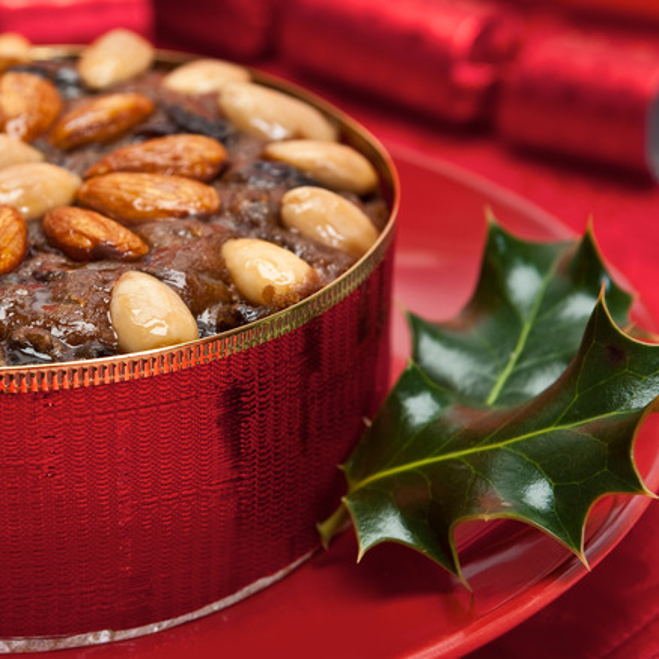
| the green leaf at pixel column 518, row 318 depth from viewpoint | 0.355 m. |
